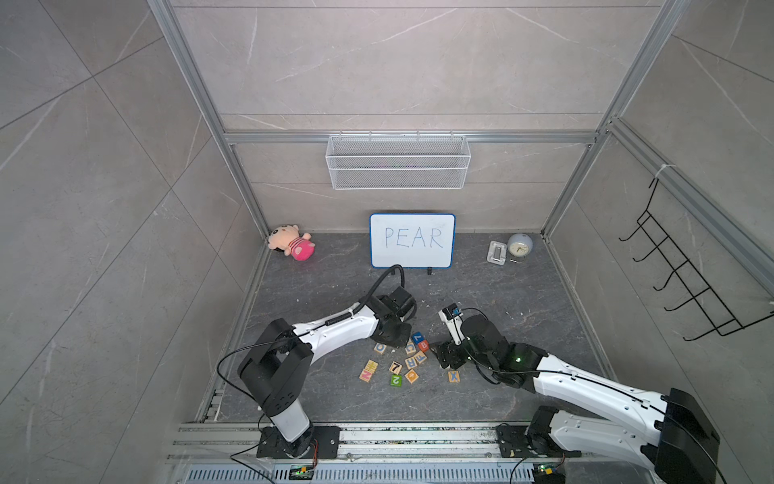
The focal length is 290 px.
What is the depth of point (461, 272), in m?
1.108
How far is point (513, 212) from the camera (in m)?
1.196
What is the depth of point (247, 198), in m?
1.096
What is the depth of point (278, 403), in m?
0.458
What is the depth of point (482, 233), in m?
1.246
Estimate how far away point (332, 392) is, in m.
0.836
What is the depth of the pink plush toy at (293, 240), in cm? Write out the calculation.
Real size ≈ 19.1 cm
Opposite edges: (270, 231), (316, 250)
Size in pixels = √((316 - 270)² + (250 - 231)²) = 50 px
Distance = focal length · real size / size in pixels = 290 · 19.1 / 50 = 110.8 cm
